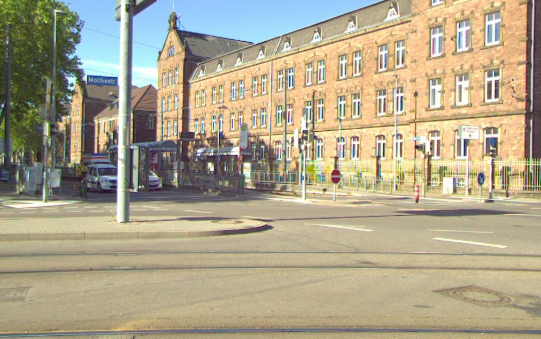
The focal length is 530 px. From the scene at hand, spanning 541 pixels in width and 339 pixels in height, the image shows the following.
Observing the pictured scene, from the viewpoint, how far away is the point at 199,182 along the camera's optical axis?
31115 mm

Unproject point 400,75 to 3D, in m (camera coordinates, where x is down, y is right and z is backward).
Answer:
(-7.60, 10.90, -45.13)

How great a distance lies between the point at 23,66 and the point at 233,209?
3109cm

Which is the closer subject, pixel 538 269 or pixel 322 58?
pixel 538 269

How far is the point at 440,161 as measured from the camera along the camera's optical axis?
132 ft

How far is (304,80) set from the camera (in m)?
55.5

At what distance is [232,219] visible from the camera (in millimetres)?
11280

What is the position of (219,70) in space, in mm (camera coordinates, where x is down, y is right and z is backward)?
(-12653, -6822, -70090)

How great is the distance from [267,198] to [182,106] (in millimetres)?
58166

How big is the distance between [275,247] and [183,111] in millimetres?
70156

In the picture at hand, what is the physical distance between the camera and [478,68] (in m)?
37.9

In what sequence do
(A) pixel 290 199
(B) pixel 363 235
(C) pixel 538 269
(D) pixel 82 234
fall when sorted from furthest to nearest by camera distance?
1. (A) pixel 290 199
2. (B) pixel 363 235
3. (D) pixel 82 234
4. (C) pixel 538 269

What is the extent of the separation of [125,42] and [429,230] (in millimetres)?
7829

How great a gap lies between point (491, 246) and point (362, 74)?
40432mm

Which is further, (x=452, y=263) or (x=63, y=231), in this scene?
(x=63, y=231)

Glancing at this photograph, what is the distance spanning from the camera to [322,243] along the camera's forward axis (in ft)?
31.4

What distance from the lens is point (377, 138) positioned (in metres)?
48.0

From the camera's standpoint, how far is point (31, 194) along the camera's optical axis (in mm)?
20022

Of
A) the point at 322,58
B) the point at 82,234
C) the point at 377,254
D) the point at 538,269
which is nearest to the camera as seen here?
the point at 538,269

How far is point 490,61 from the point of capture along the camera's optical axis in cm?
3717

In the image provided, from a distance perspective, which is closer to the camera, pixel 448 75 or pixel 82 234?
pixel 82 234

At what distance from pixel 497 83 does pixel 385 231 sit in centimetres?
2950

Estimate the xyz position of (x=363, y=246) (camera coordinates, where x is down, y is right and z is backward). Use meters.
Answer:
(1.32, 1.65, -9.58)
